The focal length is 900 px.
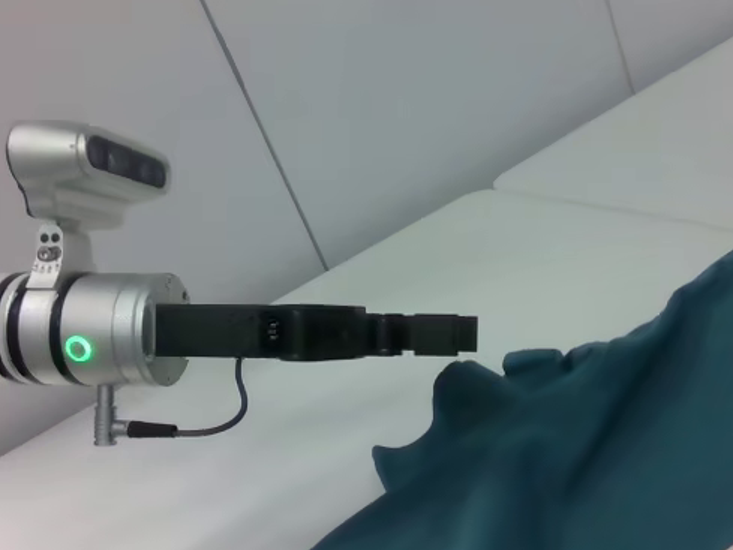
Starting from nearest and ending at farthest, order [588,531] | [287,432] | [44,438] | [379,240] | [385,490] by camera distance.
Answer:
1. [588,531]
2. [385,490]
3. [287,432]
4. [44,438]
5. [379,240]

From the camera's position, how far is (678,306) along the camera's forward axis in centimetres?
52.3

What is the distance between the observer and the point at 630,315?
21.80 inches

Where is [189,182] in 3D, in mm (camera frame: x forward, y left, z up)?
(828, 160, 84)

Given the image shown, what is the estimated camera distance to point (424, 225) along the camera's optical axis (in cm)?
85.7

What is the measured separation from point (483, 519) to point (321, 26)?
0.546 meters

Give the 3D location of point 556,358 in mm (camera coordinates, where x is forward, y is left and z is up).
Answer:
(530, -112, -49)

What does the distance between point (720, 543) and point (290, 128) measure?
586mm

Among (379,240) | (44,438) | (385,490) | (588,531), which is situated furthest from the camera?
(379,240)

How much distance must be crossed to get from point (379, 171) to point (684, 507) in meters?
0.560

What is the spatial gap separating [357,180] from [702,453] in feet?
1.752

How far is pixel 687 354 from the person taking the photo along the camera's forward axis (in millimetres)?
479

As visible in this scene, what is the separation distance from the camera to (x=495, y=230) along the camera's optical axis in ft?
2.541

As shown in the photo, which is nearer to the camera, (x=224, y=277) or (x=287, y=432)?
(x=287, y=432)

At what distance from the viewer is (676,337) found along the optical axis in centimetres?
50.1

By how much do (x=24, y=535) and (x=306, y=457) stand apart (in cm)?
21.7

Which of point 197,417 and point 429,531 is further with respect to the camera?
point 197,417

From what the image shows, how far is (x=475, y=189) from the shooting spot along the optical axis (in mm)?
934

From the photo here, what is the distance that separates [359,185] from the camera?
2.920ft

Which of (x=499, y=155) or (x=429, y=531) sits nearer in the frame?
(x=429, y=531)

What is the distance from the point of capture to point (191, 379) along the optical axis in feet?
2.490

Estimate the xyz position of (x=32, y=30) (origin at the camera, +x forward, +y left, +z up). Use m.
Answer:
(0.745, 0.268, 0.196)

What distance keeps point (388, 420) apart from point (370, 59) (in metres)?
0.419
